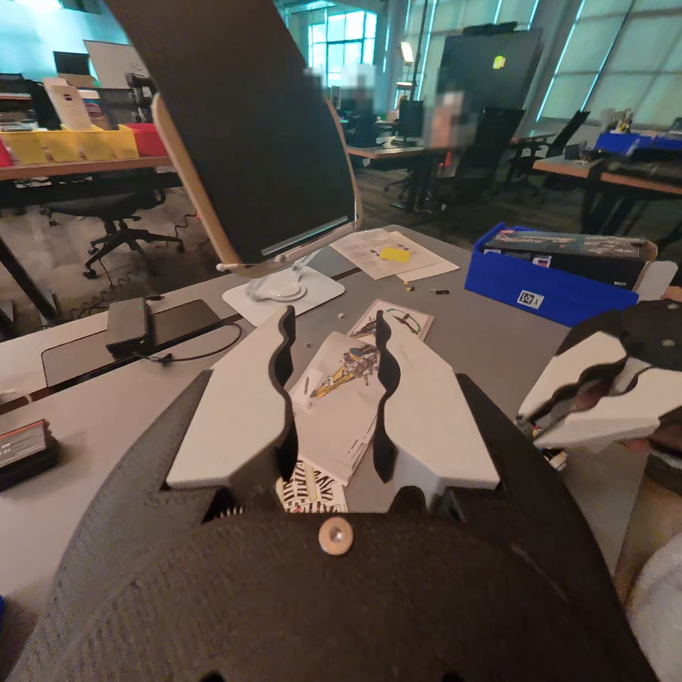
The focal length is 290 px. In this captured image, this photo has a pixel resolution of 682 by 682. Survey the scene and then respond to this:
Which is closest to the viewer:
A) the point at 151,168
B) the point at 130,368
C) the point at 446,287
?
the point at 130,368

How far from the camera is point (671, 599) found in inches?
9.65

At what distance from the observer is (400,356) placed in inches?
4.00

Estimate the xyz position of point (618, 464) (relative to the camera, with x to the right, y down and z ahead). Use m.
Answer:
(0.340, 0.151, 0.351)

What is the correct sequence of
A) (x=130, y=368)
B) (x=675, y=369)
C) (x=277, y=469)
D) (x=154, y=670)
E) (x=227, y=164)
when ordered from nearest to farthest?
1. (x=154, y=670)
2. (x=277, y=469)
3. (x=675, y=369)
4. (x=227, y=164)
5. (x=130, y=368)

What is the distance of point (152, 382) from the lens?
1.377 ft

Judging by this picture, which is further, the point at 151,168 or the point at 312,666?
the point at 151,168

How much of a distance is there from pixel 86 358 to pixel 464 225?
335.9cm

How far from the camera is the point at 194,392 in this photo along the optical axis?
3.35 inches

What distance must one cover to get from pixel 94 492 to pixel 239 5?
0.656 meters

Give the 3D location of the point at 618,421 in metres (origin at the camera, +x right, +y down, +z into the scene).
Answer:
(0.162, 0.047, 0.167)

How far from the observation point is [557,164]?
4.702ft

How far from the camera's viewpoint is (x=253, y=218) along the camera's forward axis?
39.4 centimetres

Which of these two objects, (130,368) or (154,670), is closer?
(154,670)

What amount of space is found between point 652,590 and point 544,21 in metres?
7.921

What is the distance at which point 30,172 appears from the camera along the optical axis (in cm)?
107.4

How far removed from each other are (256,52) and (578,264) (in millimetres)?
642

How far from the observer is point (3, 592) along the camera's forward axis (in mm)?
242

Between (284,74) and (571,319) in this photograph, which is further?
(571,319)

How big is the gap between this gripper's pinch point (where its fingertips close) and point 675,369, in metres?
0.219

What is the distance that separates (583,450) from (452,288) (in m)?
0.402

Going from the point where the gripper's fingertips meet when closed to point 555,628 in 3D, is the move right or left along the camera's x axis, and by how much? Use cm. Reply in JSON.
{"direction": "right", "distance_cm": 3.0}

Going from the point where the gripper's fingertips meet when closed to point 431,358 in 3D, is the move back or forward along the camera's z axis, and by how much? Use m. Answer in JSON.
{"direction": "back", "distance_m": 0.053}

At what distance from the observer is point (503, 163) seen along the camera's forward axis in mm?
3678

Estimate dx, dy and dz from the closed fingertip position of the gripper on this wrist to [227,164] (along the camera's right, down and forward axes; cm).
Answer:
(-14.5, -21.1, 21.3)

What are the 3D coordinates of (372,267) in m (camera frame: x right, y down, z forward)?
(0.080, -0.188, 0.728)

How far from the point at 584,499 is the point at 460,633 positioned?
15.76 inches
